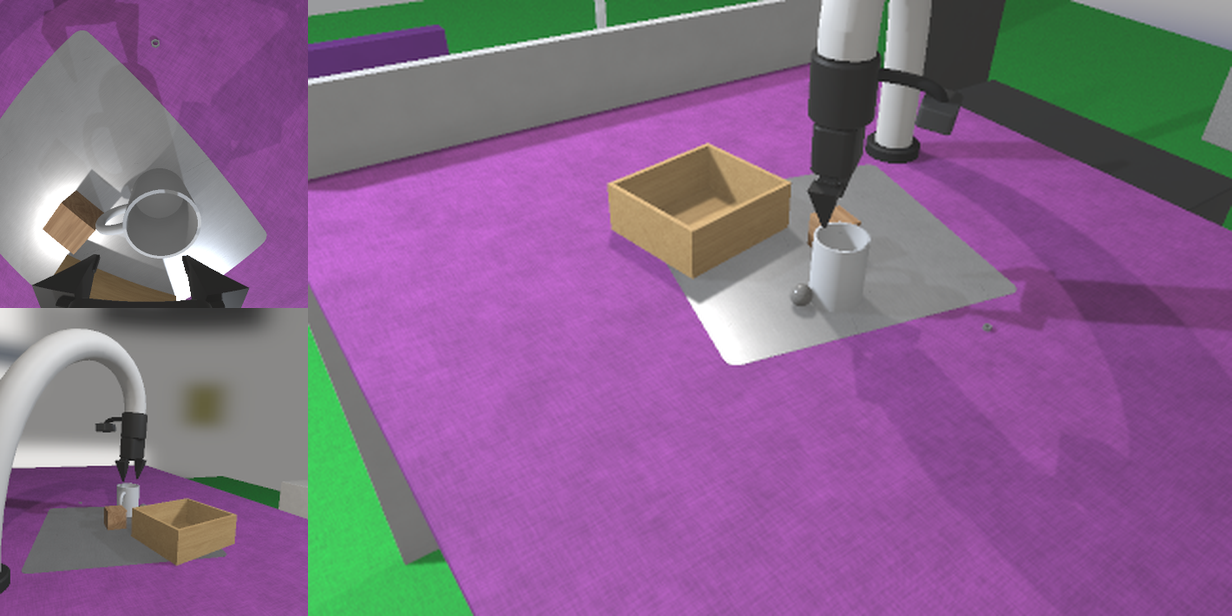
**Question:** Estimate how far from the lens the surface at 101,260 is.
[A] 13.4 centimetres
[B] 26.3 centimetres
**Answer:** B

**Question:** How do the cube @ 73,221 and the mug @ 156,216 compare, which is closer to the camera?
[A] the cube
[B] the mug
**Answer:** A

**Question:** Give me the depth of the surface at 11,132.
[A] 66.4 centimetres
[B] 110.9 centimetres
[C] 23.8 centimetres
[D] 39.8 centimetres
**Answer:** C

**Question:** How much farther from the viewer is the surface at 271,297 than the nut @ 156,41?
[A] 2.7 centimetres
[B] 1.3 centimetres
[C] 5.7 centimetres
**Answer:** C

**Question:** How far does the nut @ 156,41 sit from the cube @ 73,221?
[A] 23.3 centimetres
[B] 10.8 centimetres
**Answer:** A

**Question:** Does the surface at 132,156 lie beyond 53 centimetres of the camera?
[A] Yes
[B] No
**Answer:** B

